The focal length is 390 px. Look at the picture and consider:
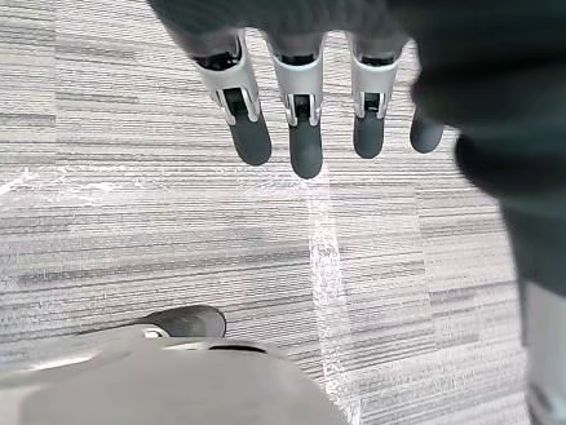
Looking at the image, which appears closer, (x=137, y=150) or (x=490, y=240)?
(x=137, y=150)

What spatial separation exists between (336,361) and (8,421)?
43.7 centimetres

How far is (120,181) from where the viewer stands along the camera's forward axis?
1.796ft

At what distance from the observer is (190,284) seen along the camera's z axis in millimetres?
549

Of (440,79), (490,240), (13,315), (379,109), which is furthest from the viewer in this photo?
(490,240)

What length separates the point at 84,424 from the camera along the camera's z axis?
0.527ft

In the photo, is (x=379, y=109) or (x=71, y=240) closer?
(x=379, y=109)

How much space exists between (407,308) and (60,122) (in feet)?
1.855

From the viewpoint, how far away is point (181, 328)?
51.7 centimetres

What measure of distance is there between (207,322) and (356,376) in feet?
0.804

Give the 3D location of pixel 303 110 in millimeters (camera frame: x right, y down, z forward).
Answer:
(9, -42, 160)

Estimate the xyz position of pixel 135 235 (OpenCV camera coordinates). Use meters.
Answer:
(-0.189, 0.030, 0.543)

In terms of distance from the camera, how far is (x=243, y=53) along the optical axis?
0.124m

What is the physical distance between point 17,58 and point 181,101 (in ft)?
0.626

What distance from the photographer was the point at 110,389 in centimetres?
19.2

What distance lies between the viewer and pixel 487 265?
0.692 m

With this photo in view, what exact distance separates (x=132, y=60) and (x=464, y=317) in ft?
2.185

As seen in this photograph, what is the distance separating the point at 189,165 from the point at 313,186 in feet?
0.603

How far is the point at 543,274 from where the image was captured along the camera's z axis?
0.057m

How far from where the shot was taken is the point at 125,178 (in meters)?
0.549

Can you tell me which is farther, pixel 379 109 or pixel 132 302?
pixel 132 302

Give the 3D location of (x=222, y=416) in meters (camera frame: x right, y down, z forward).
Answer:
(-0.025, 0.087, 0.171)

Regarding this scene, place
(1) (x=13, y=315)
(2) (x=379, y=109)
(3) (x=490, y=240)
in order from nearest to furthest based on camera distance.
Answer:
(2) (x=379, y=109) → (1) (x=13, y=315) → (3) (x=490, y=240)
